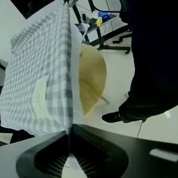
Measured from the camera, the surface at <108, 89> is 45.2 inches away.
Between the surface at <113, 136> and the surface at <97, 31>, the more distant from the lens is the surface at <97, 31>.
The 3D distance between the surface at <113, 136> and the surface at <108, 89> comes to 43.0 inches.
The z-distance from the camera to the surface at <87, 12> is 37.6 inches.
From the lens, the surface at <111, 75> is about 48.0 inches away.
